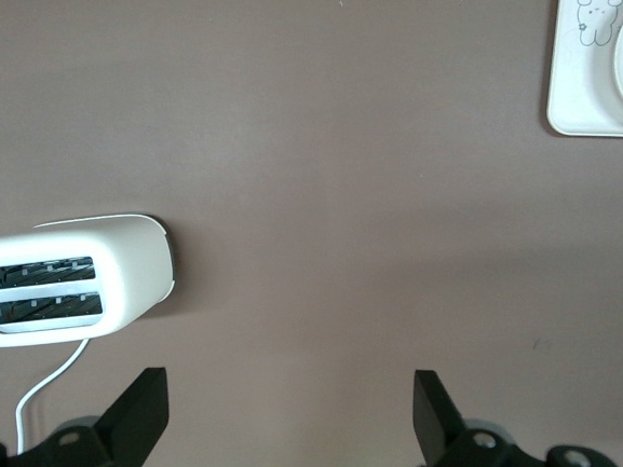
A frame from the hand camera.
Operator: Where along the depth axis is the spot at pixel (485, 119), counting from the camera? Roughly is fine. Tell me briefly.
Robot: 59 cm from the camera.
Operator: Can you tell how far the spot at pixel (9, 86) is from the camera? Roughly is fine. Tell me briefly.
Robot: Estimated at 59 cm.
Operator: Could you estimate how far the spot at pixel (622, 306) is from the camera? Roughly is fine. Tell me briefly.
Robot: That's 62 cm.
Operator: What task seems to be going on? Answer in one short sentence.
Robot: The robot may be about to do something with the toaster, but no action is clear yet.
Operator: distance camera the tray at (578, 93)
Roughly is fine. Tell me briefly.
Robot: It's about 57 cm away.
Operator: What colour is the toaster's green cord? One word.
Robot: White
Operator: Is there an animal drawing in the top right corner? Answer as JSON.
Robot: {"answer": "yes"}
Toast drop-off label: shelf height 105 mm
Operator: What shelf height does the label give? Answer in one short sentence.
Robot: The label gives a shelf height of 105 mm.
